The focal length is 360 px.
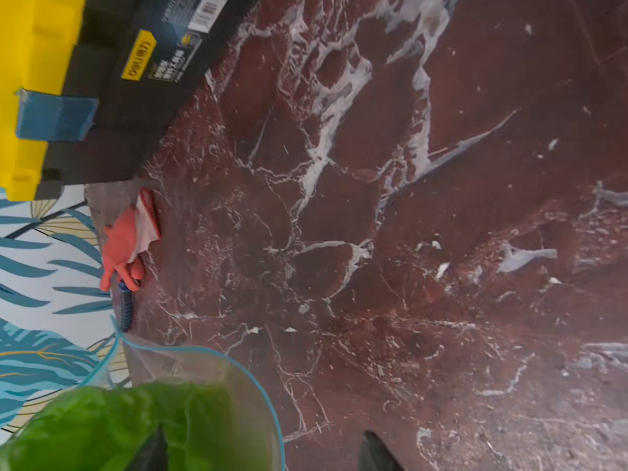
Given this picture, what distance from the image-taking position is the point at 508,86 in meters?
0.191

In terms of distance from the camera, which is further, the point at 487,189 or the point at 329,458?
the point at 329,458

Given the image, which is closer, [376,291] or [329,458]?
[376,291]

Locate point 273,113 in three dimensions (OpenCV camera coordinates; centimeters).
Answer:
(-3.6, -9.4, 29.4)

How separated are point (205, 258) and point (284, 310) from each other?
12.8cm

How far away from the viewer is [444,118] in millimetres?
212

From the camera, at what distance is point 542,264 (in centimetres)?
19.2

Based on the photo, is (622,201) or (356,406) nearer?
(622,201)

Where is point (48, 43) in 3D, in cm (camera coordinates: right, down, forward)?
(-17.8, -12.1, 21.7)

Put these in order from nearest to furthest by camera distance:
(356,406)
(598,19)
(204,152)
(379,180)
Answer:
(598,19) → (379,180) → (356,406) → (204,152)

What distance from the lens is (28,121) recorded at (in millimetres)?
269

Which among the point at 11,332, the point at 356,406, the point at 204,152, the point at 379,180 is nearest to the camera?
the point at 379,180

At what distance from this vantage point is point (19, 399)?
546mm

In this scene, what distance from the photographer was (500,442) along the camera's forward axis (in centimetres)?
21.3

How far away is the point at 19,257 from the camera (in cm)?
61.0

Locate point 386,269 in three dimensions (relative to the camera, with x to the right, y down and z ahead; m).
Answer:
(0.046, 0.021, 0.246)

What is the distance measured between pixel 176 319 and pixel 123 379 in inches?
13.66

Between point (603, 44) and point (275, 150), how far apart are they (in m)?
0.197

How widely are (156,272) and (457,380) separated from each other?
402 millimetres

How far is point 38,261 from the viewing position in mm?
630

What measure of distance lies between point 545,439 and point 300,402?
179 millimetres

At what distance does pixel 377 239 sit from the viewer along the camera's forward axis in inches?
9.75

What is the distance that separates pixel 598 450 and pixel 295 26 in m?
0.291
